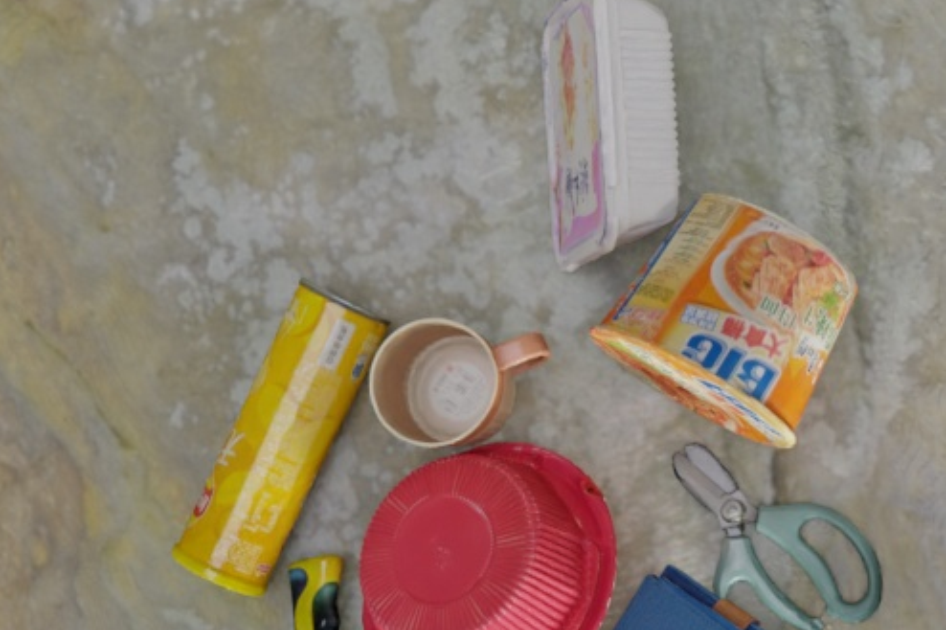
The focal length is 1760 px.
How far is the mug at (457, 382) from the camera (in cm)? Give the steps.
Edge pixels: (373, 358), (549, 358)
True span across the view ≈ 11.7 cm
Apparent span = 549 − 373 = 176 px
Distance from the camera = focal length × true span ÷ apparent span = 1760 × 11.7 ÷ 176 = 117.0 cm
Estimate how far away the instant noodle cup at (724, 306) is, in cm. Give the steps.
Edge pixels: (606, 315), (796, 442)
True span across the view ≈ 14.6 cm
Apparent span = √((796 − 606)² + (442 − 315)²) = 229 px
Distance from the camera = focal length × true span ÷ apparent span = 1760 × 14.6 ÷ 229 = 112.2 cm
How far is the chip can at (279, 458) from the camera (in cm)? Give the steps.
Edge pixels: (343, 301), (210, 583)
True span across the view ≈ 21.5 cm
Apparent span = √((343 − 210)² + (583 − 301)²) = 312 px
Distance from the camera = focal length × true span ÷ apparent span = 1760 × 21.5 ÷ 312 = 121.3 cm
